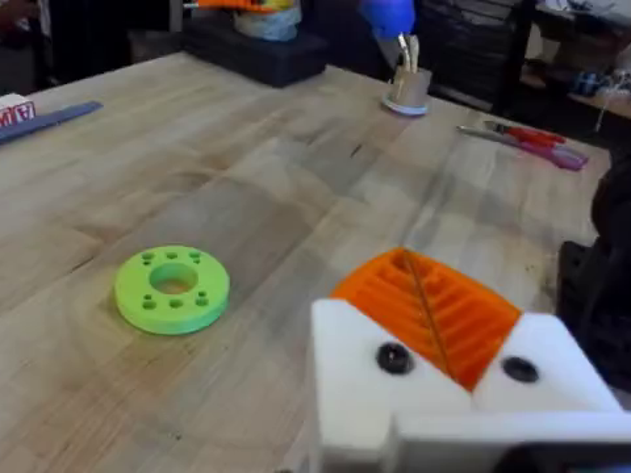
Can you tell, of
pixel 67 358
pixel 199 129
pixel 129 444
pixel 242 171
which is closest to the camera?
pixel 129 444

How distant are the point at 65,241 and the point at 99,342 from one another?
0.415 feet

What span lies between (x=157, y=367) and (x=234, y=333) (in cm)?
6.4

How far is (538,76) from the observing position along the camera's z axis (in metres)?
1.789

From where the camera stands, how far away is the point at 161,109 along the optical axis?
2.202 feet

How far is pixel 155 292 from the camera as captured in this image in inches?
14.09

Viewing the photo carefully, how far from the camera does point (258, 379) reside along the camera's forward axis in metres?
0.336

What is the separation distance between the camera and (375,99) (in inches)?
34.22

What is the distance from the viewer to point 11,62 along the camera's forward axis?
274.8 cm

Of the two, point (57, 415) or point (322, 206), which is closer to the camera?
point (57, 415)

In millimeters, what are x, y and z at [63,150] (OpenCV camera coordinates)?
(-290, -99, 537)

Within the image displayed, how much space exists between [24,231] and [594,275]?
1.687 feet

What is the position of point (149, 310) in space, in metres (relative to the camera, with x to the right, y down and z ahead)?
(-0.124, 0.055, 0.350)

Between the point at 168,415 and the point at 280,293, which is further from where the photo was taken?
the point at 280,293

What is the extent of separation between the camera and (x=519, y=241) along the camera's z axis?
56.1 cm

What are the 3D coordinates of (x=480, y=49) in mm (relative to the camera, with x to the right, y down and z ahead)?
(506, -577, 1511)

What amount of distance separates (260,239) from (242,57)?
0.476m

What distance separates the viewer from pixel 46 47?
2.490 m

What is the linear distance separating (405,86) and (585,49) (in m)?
1.306

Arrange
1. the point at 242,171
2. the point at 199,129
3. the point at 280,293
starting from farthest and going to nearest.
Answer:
the point at 199,129
the point at 242,171
the point at 280,293

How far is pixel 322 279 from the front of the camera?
43.8cm

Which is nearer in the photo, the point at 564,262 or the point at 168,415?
the point at 168,415

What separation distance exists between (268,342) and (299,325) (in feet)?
0.104
